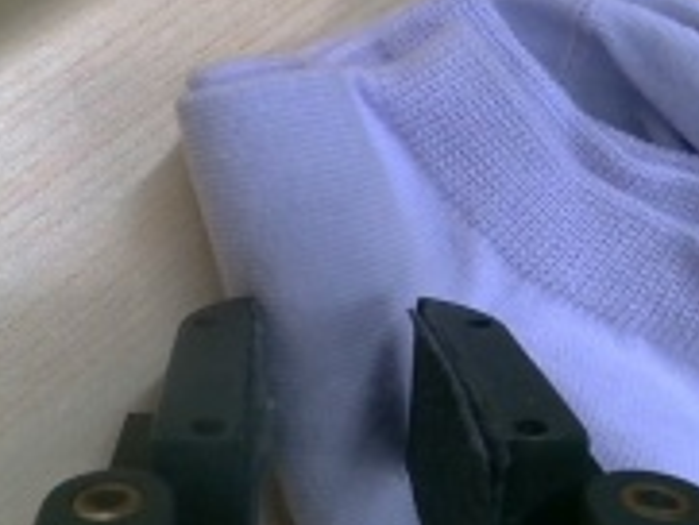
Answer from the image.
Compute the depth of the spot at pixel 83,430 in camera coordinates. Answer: 10.8 centimetres
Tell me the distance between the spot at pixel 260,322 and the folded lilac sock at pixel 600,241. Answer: 4.3 centimetres
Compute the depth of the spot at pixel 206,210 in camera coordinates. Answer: 9.7 centimetres
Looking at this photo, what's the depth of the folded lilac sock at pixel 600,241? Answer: 10.7 centimetres
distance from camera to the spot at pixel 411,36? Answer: 11.6 centimetres
